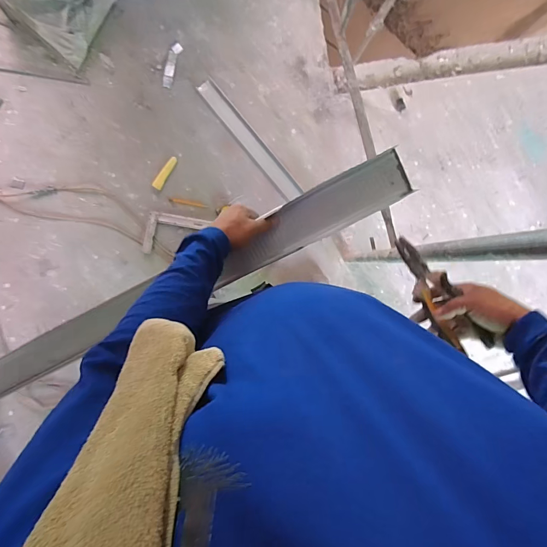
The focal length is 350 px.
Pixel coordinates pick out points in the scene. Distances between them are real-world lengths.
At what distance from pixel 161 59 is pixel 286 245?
1.083 metres

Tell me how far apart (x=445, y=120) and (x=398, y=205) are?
1.209 ft

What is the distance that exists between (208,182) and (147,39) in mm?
570

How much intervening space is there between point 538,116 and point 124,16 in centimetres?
158.1

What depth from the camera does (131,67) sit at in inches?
49.75

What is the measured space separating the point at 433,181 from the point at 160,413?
4.593 ft

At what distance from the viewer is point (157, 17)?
4.136ft

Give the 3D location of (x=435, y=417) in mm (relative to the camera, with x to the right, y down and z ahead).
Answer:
(93, 83, 200)

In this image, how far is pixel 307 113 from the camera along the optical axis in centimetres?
131.2

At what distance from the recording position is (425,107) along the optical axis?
51.38 inches

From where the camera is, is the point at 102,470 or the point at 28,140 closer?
the point at 102,470

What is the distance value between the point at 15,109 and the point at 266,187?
36.49 inches

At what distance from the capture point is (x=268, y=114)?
1.301m

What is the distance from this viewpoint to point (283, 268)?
1303mm

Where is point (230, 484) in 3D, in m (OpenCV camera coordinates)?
(-0.021, 0.101, 0.165)

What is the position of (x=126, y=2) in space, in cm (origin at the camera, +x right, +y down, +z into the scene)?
(-53.1, -97.6, 124.7)

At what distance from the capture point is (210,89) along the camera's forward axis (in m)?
1.272

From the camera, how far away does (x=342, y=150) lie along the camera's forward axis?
1.303m

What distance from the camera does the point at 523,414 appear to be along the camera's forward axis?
0.697 feet

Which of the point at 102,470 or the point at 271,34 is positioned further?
the point at 271,34
